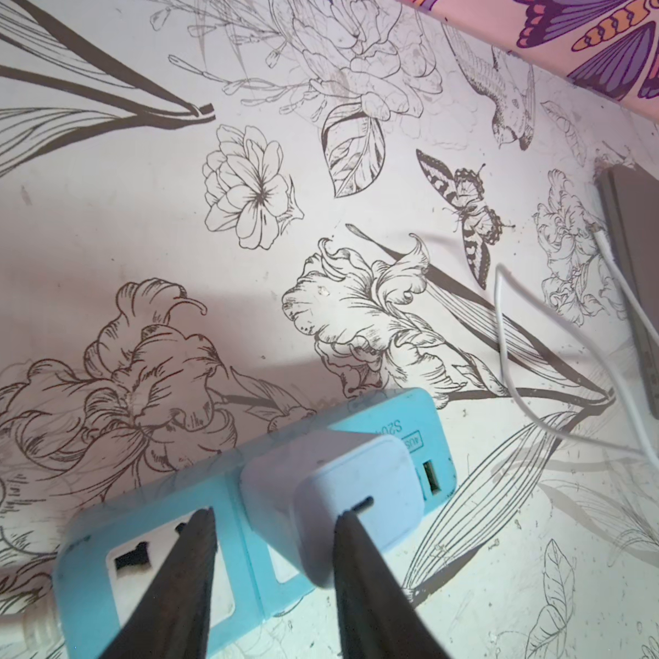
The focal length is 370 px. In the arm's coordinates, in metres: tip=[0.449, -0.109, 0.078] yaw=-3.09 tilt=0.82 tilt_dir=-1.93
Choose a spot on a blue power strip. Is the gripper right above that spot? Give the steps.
Blue power strip: pixel (257, 586)
Where the gripper would land: (269, 528)
Gap right in the image ≈ 0.010 m (measured parallel to the ground, though from here the point appears left of the landing spot)
Gap up in the image ≈ -0.025 m
Image right, in the arm's axes = (cos(yaw), sin(yaw)) = (cos(-3.09), sin(-3.09)) = (-0.999, -0.052)
Image up, in the arm's axes = (-sin(yaw), cos(yaw)) = (0.052, -0.999)
Move = gap right · image right + gap up · image up = 0.010 · (-0.999, -0.052) + (-0.025) · (0.052, -0.999) = (-0.011, 0.024) m
Goal = tip + move = (0.449, -0.109) + (-0.011, 0.024) = (0.438, -0.085) m
Length of the move = √((-0.011)² + 0.024²) = 0.026 m
Lined up (within 0.02 m)? 0.026 ≥ 0.02, so no
